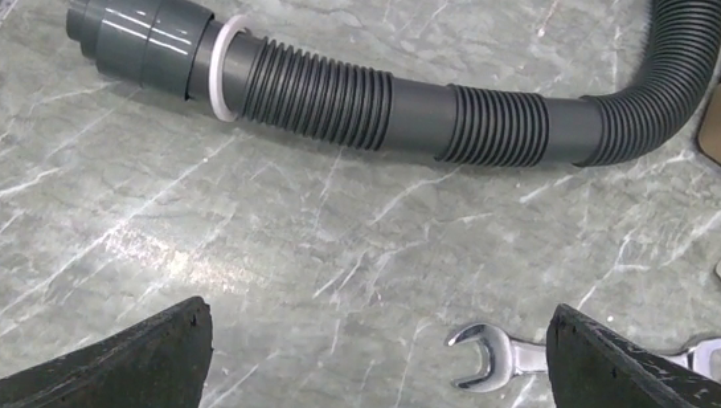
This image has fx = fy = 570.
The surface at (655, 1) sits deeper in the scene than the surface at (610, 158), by 6 cm.
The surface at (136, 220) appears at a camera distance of 32 cm.
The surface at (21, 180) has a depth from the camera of 31 cm.
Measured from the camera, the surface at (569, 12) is 41 cm away.
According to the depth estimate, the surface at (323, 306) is 33 cm from the camera.
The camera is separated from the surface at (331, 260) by 34 cm.
